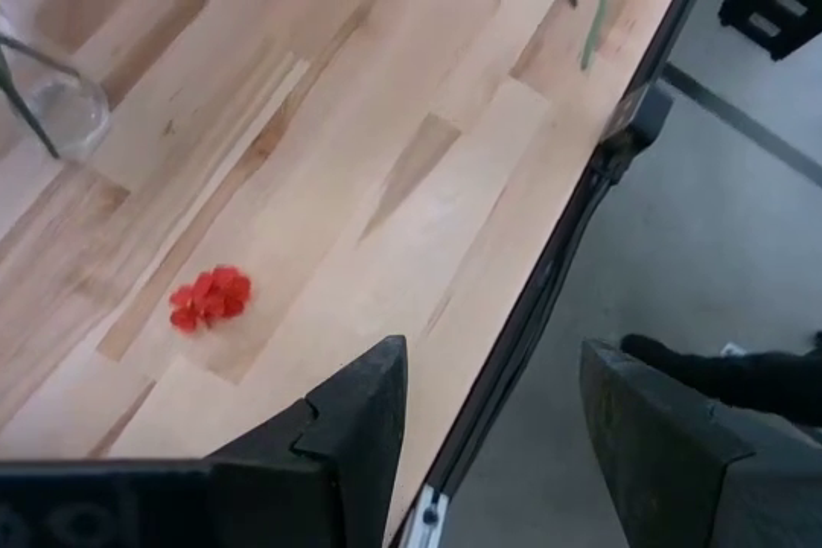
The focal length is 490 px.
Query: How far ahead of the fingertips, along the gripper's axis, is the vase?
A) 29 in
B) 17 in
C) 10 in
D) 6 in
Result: C) 10 in
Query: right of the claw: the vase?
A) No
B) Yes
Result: A) No
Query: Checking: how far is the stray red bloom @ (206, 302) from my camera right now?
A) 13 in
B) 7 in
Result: A) 13 in
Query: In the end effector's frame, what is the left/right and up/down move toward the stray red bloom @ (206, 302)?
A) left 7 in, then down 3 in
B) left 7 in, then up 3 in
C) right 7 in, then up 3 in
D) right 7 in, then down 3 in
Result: A) left 7 in, then down 3 in
